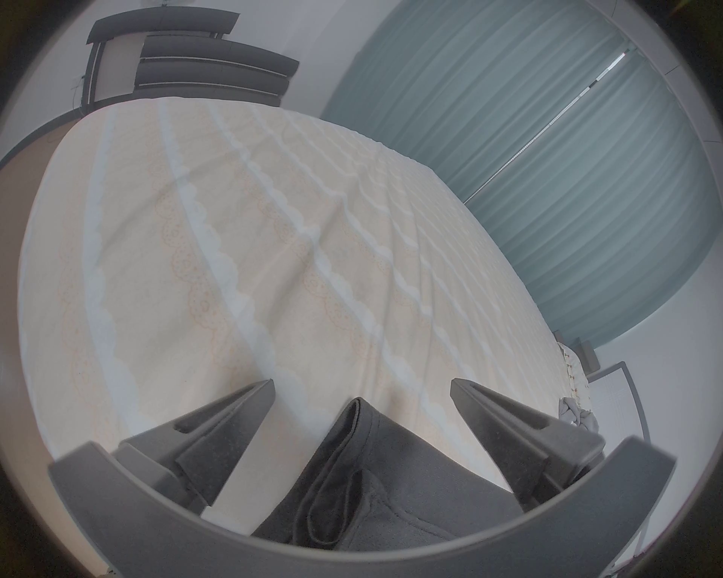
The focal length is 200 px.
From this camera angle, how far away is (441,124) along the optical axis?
109.1 centimetres

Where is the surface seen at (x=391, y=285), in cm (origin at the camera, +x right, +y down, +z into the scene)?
(3.1, -0.5, 19.2)

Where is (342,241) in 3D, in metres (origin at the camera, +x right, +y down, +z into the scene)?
(-0.017, -0.047, 0.184)

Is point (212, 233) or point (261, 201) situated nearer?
point (212, 233)

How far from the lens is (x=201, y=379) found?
73mm

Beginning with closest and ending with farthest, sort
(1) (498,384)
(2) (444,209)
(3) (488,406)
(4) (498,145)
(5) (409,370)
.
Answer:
1. (3) (488,406)
2. (5) (409,370)
3. (1) (498,384)
4. (2) (444,209)
5. (4) (498,145)

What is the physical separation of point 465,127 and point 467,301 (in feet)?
4.88

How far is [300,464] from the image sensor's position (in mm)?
78

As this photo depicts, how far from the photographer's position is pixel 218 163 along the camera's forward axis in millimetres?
145

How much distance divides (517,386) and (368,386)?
0.31 metres

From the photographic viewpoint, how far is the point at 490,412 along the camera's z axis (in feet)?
0.19

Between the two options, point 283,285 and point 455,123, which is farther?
point 455,123

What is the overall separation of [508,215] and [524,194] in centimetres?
18.5

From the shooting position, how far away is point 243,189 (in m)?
0.15

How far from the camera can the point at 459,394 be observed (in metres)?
0.08

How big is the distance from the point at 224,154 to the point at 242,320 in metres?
0.19

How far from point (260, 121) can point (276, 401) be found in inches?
14.87

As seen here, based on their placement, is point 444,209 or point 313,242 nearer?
point 313,242

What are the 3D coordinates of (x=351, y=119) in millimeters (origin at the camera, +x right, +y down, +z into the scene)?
(-79, -1548, 1428)

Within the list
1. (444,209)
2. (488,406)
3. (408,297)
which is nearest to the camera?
(488,406)

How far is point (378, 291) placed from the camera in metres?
0.18

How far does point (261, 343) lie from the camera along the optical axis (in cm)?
10.0

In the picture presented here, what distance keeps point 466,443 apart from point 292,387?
0.560 ft
